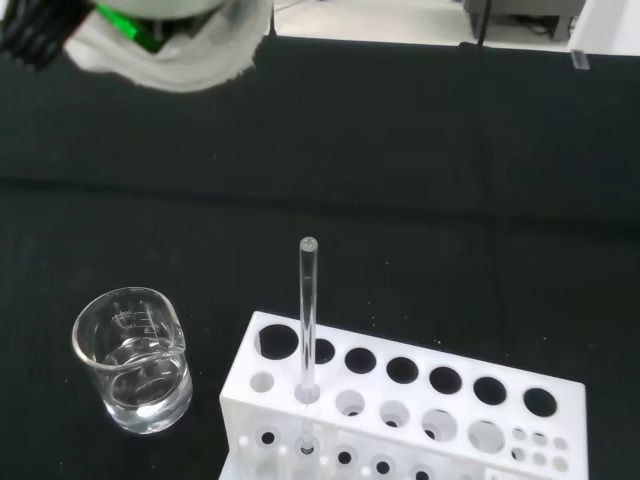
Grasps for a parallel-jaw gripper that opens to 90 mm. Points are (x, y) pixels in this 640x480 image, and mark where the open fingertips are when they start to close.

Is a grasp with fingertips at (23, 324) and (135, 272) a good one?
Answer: No

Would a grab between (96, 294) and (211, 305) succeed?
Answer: No

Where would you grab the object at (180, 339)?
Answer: [[67, 375], [194, 325]]

